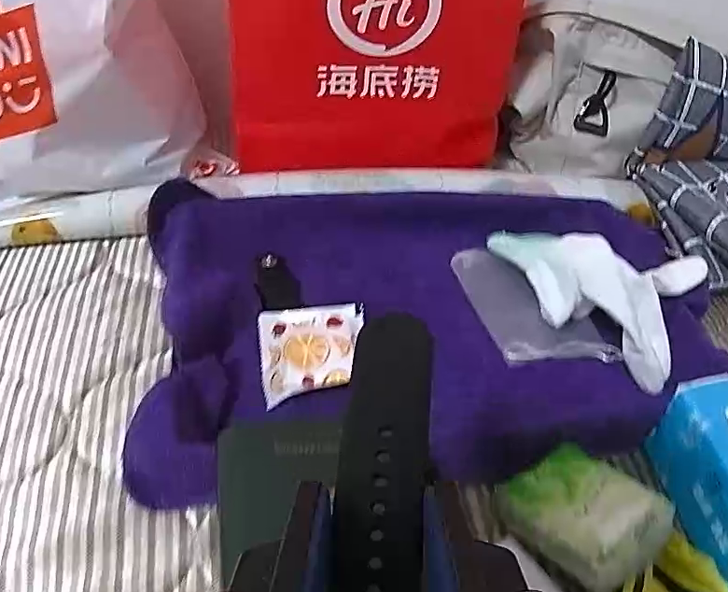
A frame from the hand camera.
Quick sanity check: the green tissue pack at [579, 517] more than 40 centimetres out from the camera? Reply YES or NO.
NO
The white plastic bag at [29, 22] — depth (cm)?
29.4 centimetres
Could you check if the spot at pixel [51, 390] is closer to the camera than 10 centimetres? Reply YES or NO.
NO
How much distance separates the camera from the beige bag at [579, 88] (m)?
0.475 metres
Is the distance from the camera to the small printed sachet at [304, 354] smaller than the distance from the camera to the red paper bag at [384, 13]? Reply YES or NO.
YES
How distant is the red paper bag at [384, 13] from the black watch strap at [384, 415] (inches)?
14.0 inches
